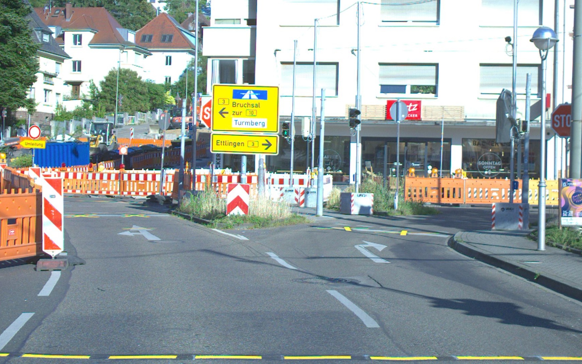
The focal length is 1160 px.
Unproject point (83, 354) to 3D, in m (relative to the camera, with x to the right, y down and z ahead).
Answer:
(-1.64, 1.36, 9.19)

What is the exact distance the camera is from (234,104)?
95.4 ft

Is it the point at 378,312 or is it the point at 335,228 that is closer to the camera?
the point at 378,312

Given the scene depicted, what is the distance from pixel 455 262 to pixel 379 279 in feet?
11.8

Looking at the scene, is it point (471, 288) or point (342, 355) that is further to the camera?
point (471, 288)

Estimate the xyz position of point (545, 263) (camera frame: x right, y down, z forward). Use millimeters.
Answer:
(3827, 1216, 17486)

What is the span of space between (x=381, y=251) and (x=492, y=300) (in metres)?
7.49

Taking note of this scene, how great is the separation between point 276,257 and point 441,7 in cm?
3160

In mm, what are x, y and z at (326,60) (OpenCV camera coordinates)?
(1500, -5154, 49351)

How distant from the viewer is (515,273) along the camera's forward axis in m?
16.7

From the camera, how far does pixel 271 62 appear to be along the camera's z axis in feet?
163

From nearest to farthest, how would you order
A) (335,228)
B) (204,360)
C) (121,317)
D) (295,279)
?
1. (204,360)
2. (121,317)
3. (295,279)
4. (335,228)

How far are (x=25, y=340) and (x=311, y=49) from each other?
40.4 metres

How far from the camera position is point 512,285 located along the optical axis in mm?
14930

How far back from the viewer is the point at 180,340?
997 cm

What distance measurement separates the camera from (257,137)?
2911 cm

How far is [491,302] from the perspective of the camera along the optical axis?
12946mm

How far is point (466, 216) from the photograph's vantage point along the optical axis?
111 feet

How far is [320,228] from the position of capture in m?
26.8

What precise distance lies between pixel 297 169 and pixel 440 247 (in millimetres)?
28471

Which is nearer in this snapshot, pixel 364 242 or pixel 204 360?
pixel 204 360

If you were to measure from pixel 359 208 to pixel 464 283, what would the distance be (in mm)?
17747

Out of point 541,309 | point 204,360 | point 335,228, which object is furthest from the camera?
point 335,228
